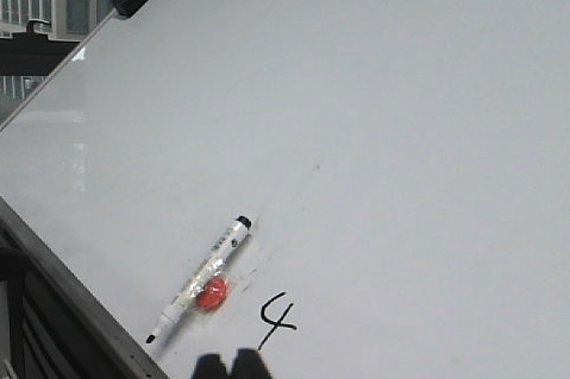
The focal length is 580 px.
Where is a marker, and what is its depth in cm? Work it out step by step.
Pixel: (232, 238)
Edge pixels: (151, 343), (247, 219)
Size in the image = √((247 - 151)² + (343 - 219)²) = 157 px
Physical size ≈ 13.1 cm
Depth = focal length · physical size / size in the image = 580 · 13.1 / 157 = 48.4 cm
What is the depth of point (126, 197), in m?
0.639
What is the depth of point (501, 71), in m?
0.442
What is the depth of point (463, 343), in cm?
34.1
